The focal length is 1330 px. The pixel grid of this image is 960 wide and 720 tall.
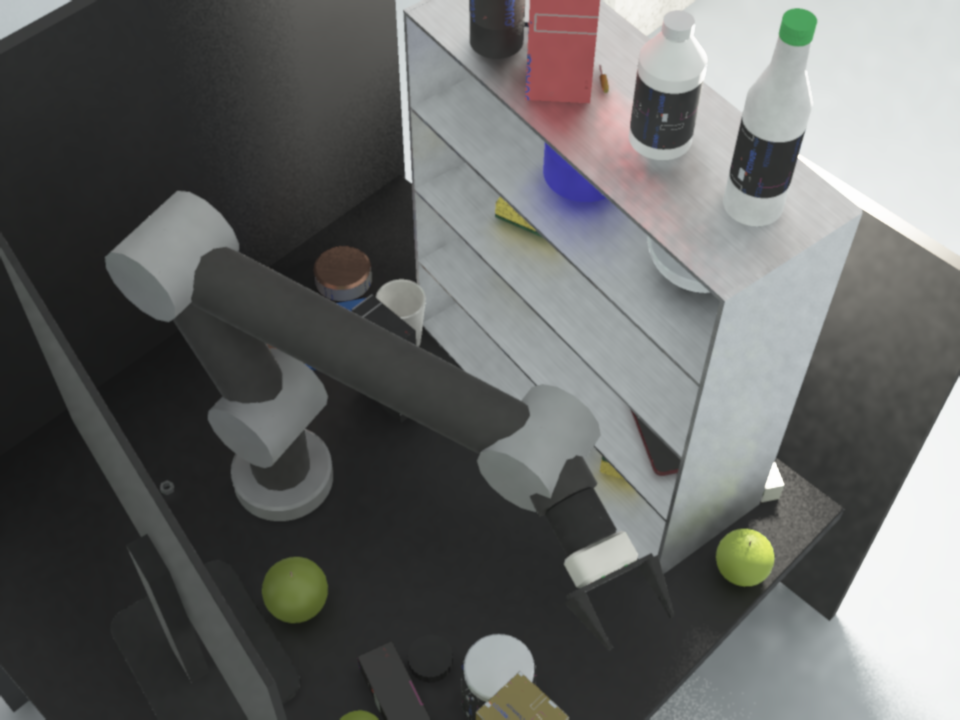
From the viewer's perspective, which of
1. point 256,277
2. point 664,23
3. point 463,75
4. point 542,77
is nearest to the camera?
point 664,23

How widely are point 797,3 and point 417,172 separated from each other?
197.9cm

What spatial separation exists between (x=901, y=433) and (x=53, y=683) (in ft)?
3.920

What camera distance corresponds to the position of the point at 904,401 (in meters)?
1.850

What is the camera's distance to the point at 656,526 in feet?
5.764

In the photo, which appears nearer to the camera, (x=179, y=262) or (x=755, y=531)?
(x=179, y=262)

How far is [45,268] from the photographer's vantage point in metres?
1.670

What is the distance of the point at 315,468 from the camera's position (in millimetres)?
1772

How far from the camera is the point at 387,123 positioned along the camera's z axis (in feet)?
6.656

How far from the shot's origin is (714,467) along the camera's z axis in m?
1.560

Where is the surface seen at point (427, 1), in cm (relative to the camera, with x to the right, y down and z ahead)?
(-5.9, -40.6, 150.0)

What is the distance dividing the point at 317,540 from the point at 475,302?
381 millimetres

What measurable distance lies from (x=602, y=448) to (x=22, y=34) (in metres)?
0.829

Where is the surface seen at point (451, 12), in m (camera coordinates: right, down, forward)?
(-0.032, -0.390, 1.489)

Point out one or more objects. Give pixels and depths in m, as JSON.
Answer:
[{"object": "bottle", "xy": [772, 127], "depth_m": 1.198}, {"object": "jar", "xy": [492, 669], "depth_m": 1.531}]

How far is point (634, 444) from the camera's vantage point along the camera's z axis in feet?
5.455

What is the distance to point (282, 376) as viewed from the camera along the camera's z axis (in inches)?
64.16

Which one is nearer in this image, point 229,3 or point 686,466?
point 686,466
